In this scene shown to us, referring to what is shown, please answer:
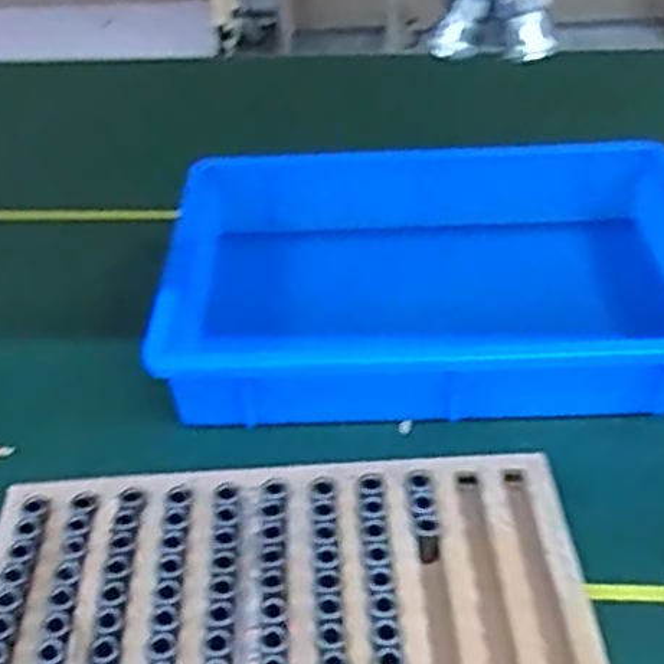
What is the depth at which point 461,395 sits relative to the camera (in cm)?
63.6

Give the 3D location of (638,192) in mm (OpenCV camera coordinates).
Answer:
(277, -126, 805)

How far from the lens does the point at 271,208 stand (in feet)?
2.661

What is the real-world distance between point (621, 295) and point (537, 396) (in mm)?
202

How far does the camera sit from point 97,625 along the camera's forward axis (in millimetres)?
505

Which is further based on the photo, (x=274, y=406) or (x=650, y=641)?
(x=274, y=406)

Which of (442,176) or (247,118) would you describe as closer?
(442,176)

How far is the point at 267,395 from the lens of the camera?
632mm

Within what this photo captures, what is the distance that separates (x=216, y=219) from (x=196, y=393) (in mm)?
226

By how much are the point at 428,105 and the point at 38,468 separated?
0.776 m

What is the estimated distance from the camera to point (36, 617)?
1.686 feet

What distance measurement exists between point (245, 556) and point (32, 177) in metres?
0.788

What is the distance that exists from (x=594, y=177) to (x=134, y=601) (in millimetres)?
547

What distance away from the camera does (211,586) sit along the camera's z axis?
52.6 centimetres

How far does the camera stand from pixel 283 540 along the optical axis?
0.549 m

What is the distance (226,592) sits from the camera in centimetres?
52.4

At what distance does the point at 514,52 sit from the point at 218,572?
1.104 ft

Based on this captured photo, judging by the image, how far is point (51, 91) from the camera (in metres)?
1.127

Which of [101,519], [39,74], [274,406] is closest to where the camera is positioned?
[101,519]

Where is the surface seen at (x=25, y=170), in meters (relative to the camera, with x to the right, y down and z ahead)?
(-0.401, -0.211, 1.159)

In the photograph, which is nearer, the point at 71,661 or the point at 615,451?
the point at 71,661

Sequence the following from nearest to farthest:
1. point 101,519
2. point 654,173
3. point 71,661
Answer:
point 71,661, point 101,519, point 654,173

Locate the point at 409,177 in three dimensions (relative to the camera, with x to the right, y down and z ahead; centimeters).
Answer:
(7.2, -14.3, 82.6)
